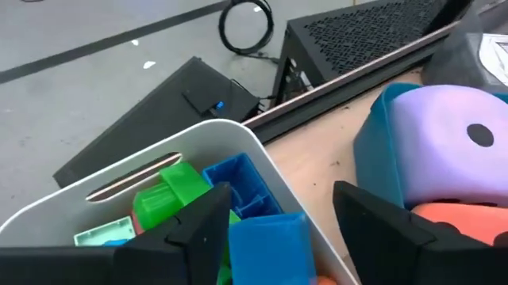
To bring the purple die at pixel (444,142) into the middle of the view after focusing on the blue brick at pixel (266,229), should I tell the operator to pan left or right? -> right
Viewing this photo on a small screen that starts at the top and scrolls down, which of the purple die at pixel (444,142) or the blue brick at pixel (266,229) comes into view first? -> the purple die
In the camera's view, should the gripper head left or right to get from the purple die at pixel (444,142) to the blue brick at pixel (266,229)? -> left
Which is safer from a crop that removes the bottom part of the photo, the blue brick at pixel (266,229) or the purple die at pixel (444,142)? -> the purple die
